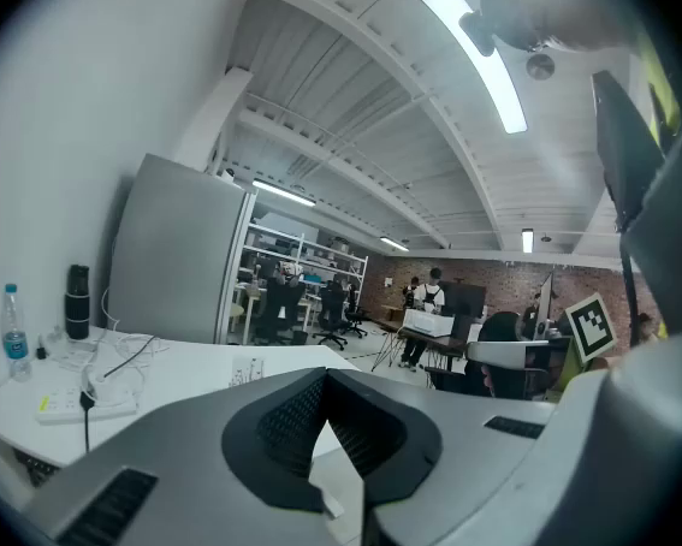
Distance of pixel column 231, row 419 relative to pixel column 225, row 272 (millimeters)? 865
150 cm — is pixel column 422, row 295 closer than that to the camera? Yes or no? No
